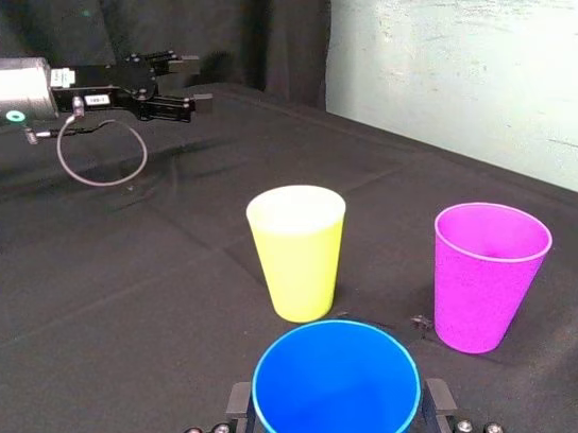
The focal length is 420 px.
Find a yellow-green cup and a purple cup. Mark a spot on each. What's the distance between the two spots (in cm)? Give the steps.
Yellow-green cup: pixel (294, 220), depth ≈ 30.2 cm
Purple cup: pixel (493, 246), depth ≈ 27.9 cm
Difference in the image plane ≈ 13.5 cm
Depth difference = 30.2 - 27.9 = 2.3 cm
Distance = sqrt(difference in the image plane^2 + depth difference^2) = sqrt(13.5^2 + 2.3^2) = 13.7 cm
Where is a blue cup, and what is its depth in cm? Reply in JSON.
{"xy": [337, 390], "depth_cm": 20.4}
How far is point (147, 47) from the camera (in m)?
0.832
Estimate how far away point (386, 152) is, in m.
0.551
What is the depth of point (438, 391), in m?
0.170
